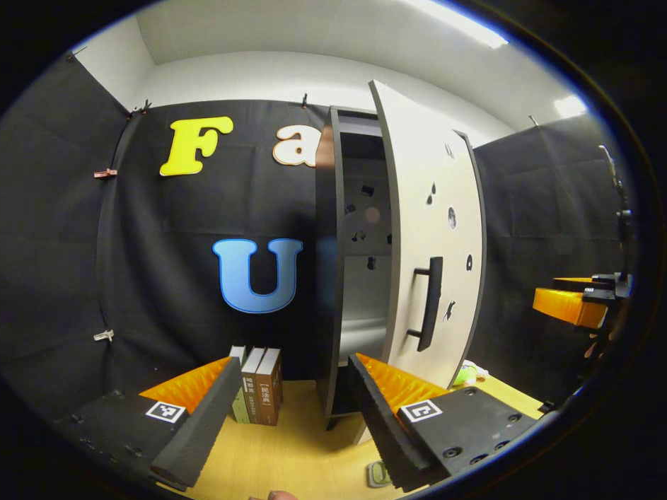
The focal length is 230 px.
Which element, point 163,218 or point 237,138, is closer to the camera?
point 163,218

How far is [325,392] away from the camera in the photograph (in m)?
0.47

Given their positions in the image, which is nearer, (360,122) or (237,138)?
(360,122)

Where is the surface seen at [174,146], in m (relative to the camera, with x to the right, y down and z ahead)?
(-0.600, -0.478, 0.636)

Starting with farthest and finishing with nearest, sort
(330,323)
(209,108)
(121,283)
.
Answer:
1. (209,108)
2. (121,283)
3. (330,323)

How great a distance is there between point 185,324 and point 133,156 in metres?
0.80

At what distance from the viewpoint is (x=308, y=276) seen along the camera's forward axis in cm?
82.1

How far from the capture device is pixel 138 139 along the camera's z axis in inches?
22.02

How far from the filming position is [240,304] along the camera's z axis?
0.74m

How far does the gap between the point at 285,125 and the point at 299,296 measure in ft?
2.62

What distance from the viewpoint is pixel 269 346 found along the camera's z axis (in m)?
0.77

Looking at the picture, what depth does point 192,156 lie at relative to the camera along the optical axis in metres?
0.67

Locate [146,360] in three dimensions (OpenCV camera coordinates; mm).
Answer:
(-705, 504, 552)

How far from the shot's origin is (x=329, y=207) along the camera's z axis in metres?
0.48

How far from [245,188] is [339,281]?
571 mm

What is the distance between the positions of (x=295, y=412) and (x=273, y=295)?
1.599 ft

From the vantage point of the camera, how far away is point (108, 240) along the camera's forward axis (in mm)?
506
